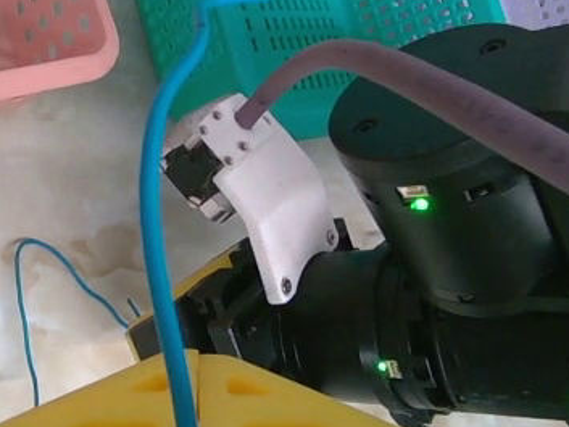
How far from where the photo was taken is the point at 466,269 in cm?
17.0

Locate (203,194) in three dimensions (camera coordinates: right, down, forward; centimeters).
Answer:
(-3.0, -0.7, 23.7)

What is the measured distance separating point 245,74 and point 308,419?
0.736 ft

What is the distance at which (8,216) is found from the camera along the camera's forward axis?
293mm

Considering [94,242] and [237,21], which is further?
[94,242]

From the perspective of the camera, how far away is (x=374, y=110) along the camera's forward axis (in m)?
0.172

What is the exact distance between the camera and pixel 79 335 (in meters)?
0.308

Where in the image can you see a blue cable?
(157, 213)

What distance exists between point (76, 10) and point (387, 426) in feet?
0.791

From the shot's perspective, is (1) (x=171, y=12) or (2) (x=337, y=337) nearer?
(2) (x=337, y=337)

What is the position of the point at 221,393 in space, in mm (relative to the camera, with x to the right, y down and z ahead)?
(-8, 22, 80)

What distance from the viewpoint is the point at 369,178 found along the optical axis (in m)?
0.161

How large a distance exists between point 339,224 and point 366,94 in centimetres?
11.1

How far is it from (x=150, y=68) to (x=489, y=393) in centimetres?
25.6

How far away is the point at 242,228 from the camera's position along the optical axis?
0.392 m

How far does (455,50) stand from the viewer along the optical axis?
6.95 inches

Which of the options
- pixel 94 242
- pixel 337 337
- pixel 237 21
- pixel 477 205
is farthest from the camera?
pixel 94 242

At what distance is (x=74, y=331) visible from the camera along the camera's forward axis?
1.007 ft
